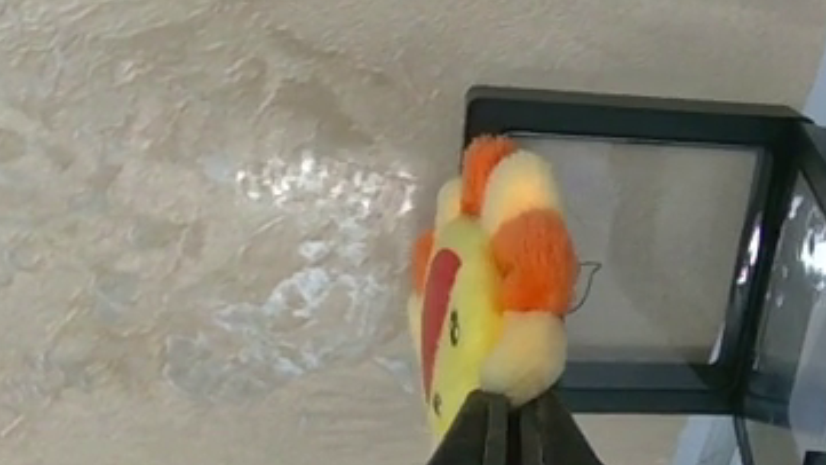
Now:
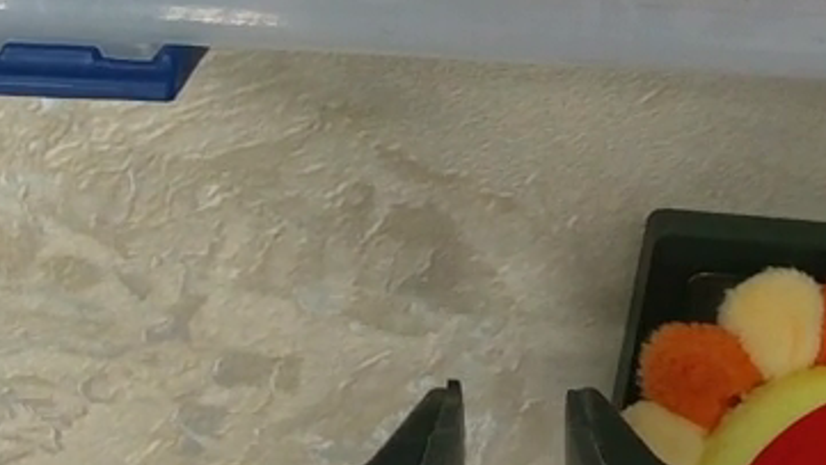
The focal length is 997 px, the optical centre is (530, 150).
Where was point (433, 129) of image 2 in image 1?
[316, 10]
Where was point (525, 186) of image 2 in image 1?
[395, 62]
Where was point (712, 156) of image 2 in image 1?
[549, 35]
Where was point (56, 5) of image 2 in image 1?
out of view
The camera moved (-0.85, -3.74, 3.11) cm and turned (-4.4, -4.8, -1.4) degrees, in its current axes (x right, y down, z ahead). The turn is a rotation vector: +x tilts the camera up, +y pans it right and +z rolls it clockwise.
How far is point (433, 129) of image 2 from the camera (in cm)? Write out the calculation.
In image 1: (316, 10)
Lens distortion: small
With the camera's turn undone = (316, 10) rotated by (4.4, 4.8, 1.4) degrees = (404, -71)
Parallax in y = -71 - 129 = -200 px
Pixels from centre = -71 - 150 = -221 px
Depth = (focal length * move down - pixels from centre * move ahead) / parallax = (997 * (-3.74) - (-221) * 3.11) / (-200) = (-3728.78 - (-687.31)) / (-200) = -3041.47 / (-200) = 15.2 cm
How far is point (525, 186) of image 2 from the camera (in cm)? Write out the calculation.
In image 1: (395, 62)
Lens distortion: small
With the camera's turn undone = (395, 62) rotated by (4.4, 4.8, 1.4) degrees = (482, -17)
Parallax in y = -17 - 186 = -203 px
Pixels from centre = -17 - 150 = -167 px
Depth = (focal length * move down - pixels from centre * move ahead) / parallax = (997 * (-3.74) - (-167) * 3.11) / (-203) = (-3728.78 - (-519.37)) / (-203) = -3209.41 / (-203) = 15.8 cm
